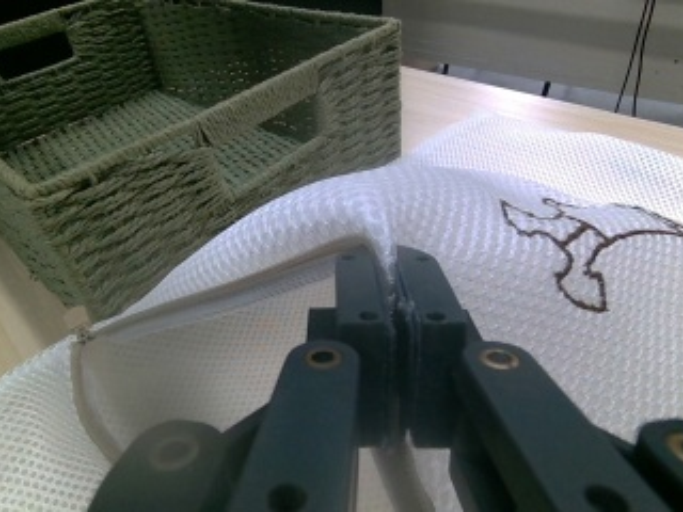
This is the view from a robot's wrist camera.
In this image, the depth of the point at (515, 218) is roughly 0.182 m.
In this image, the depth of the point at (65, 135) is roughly 0.508 m.
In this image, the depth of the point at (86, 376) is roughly 0.172 m.
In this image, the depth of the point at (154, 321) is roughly 0.166 m.
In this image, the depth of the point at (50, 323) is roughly 0.301 m.
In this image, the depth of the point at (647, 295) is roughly 0.171 m.
